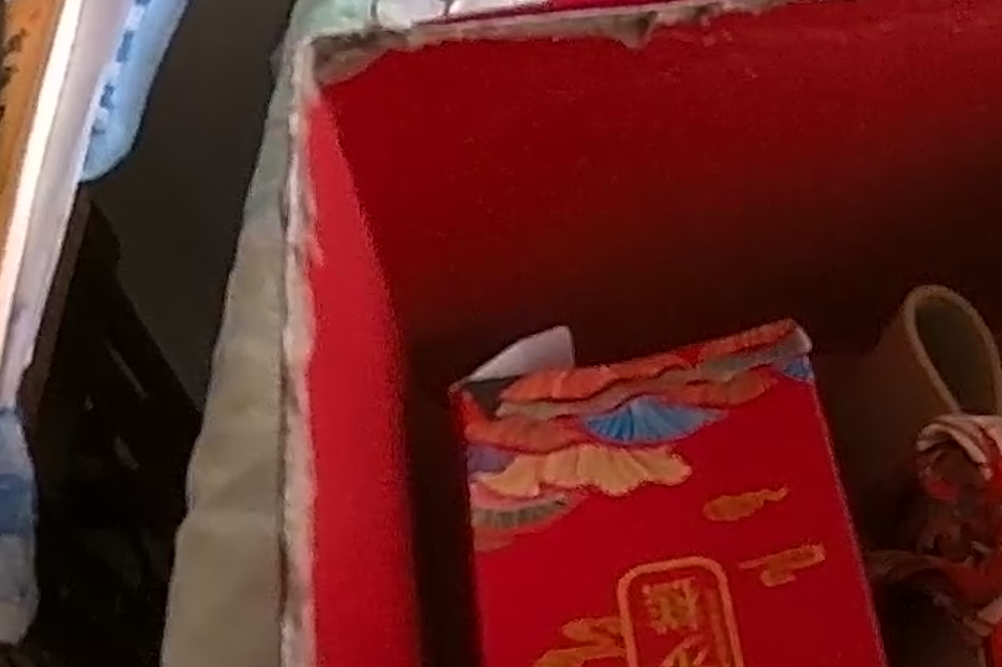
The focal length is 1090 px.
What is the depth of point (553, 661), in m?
0.216
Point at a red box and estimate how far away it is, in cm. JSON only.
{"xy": [675, 610], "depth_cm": 21.9}
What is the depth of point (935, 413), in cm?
23.4
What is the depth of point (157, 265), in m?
0.800
